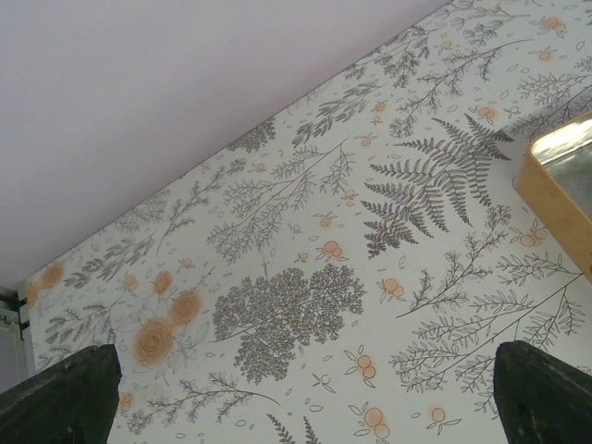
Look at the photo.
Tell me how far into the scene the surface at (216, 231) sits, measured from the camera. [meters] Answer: 0.38 meters
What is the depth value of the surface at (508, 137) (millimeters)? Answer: 334 millimeters
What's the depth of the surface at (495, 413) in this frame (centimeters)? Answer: 25 centimeters
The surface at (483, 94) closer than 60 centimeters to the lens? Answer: yes
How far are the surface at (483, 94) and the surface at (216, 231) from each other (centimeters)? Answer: 28 centimeters
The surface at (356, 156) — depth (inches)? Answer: 15 inches
